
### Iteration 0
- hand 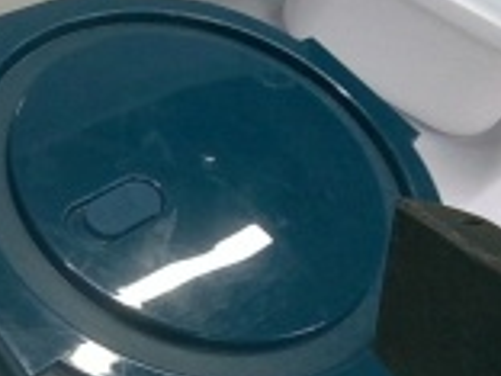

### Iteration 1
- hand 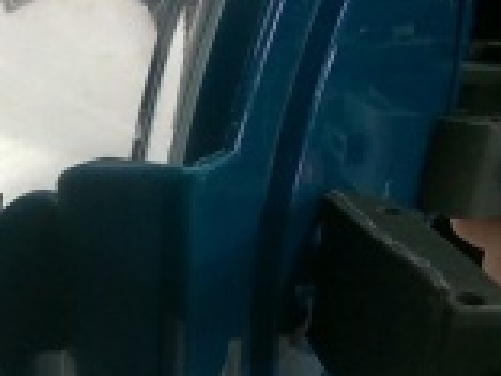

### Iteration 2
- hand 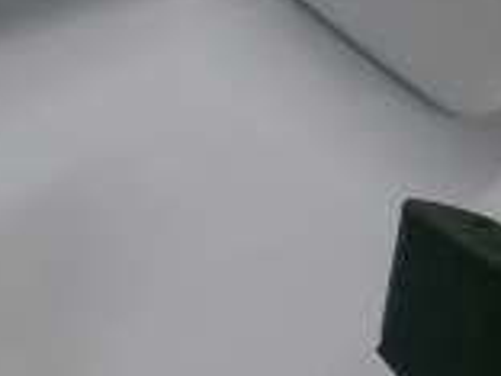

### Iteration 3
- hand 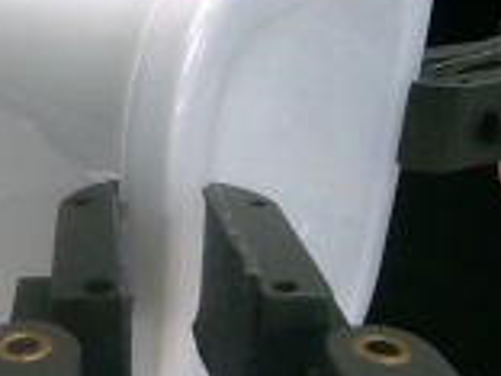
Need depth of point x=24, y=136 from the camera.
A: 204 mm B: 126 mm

B: 126 mm

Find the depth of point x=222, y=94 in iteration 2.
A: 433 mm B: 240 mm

B: 240 mm

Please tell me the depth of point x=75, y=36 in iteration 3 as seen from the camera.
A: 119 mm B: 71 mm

A: 119 mm

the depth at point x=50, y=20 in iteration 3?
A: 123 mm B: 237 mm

A: 123 mm

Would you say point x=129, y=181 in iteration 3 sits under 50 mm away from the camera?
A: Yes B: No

B: No

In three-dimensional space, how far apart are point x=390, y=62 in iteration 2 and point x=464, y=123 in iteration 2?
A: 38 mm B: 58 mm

A: 38 mm

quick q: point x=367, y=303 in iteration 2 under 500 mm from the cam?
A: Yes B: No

A: Yes

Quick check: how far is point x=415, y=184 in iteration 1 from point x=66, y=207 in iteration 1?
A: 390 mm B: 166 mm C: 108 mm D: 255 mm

C: 108 mm

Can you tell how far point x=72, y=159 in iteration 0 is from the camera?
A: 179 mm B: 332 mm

A: 179 mm

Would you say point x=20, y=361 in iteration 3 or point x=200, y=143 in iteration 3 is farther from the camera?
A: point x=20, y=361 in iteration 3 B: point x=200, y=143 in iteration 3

B: point x=200, y=143 in iteration 3

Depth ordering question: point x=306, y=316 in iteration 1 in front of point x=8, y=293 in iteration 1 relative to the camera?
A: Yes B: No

B: No

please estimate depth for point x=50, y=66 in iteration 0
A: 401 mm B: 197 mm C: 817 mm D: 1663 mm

B: 197 mm

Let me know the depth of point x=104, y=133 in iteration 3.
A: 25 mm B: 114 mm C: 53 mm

B: 114 mm

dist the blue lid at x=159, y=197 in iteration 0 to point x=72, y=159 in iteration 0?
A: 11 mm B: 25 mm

B: 25 mm

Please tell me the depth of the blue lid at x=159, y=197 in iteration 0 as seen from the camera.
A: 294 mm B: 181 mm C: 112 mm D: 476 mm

B: 181 mm

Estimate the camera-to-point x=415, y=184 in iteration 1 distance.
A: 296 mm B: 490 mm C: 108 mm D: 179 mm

D: 179 mm

